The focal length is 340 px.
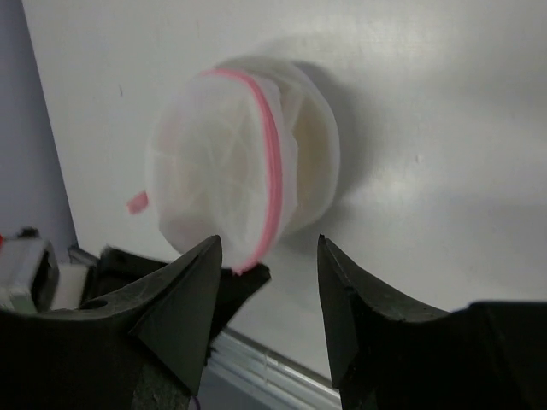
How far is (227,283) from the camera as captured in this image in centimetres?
25.4

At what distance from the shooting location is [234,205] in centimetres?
24.2

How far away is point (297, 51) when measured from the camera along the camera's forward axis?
0.962 ft

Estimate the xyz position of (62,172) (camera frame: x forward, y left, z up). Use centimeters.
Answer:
(60.7, 39.7, 5.5)

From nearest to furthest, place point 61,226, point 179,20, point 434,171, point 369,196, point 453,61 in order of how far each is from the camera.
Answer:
1. point 453,61
2. point 434,171
3. point 369,196
4. point 179,20
5. point 61,226

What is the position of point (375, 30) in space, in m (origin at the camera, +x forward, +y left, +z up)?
(0.254, -0.073, 0.132)

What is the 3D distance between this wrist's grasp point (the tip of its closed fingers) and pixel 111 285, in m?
0.138

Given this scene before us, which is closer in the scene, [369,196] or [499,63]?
[499,63]

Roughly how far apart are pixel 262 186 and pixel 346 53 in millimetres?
136

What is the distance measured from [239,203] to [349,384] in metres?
0.173

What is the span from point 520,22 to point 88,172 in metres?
0.586

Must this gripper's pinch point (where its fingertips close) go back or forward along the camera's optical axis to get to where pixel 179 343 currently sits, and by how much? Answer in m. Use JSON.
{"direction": "back", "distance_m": 0.059}

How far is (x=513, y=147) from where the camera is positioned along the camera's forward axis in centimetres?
22.9

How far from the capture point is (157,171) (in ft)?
0.917

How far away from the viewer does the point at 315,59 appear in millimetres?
286

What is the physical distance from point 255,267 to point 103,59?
0.368 m

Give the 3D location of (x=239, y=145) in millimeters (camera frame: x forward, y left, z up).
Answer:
(235, 28, 40)

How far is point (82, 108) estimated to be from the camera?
50.5 centimetres

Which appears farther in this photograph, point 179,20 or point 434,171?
point 179,20

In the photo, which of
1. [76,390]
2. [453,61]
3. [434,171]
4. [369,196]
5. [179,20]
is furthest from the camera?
[179,20]

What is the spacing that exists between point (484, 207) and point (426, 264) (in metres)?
0.068

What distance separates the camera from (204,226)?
0.847ft

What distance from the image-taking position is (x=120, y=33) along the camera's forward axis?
40.8cm

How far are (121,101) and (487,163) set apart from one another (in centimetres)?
43.2

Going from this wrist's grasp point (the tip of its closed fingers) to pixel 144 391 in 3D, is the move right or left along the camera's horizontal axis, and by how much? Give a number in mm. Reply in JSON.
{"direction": "left", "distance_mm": 24}

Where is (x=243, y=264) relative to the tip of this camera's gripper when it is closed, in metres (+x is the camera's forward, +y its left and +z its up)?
(0.101, 0.022, -0.027)
